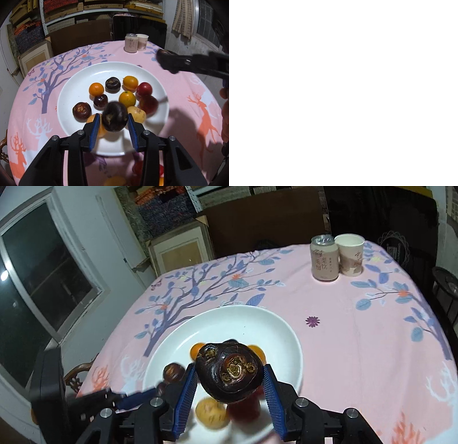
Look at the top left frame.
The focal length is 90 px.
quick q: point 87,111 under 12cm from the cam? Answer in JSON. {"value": false}
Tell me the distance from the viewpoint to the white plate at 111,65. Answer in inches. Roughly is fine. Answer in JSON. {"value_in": 11}
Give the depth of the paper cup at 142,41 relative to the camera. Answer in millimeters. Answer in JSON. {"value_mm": 371}
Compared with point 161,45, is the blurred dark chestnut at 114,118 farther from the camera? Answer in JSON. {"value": false}
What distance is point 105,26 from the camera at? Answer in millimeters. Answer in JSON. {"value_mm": 936}
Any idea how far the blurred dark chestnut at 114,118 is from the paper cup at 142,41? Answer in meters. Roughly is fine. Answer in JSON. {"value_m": 0.43}
